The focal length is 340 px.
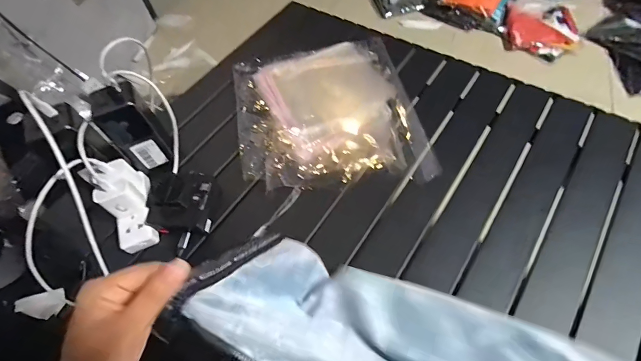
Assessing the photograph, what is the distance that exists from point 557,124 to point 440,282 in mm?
305

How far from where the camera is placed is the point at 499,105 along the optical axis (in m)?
0.530

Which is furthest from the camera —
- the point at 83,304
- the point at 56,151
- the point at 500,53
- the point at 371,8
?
the point at 371,8

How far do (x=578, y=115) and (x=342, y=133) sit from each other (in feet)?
1.145

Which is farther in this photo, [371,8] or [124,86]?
[371,8]

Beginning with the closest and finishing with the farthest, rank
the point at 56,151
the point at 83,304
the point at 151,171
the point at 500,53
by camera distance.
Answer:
the point at 83,304 → the point at 56,151 → the point at 151,171 → the point at 500,53

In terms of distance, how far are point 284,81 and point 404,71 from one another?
0.201m

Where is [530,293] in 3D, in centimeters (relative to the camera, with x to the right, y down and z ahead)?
(23.5, 12.6, 38.2)

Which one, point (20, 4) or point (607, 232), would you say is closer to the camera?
point (607, 232)

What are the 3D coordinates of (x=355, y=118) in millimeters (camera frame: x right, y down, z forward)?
(53, -95, 520)

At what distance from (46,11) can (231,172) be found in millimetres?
1025

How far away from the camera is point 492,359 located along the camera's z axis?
31.9 centimetres

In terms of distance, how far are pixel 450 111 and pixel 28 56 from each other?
1.196 metres

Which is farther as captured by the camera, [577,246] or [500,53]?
[500,53]

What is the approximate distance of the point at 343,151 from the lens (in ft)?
1.622

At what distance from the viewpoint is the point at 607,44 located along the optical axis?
3.793ft

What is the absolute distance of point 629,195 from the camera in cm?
43.6

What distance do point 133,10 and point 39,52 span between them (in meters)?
0.400

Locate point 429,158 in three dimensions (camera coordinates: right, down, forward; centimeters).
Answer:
(15.4, -3.2, 48.6)

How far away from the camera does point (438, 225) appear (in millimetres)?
434

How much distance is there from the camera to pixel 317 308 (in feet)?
1.226

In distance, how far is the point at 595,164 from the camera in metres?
0.461

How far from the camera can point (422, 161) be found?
483mm
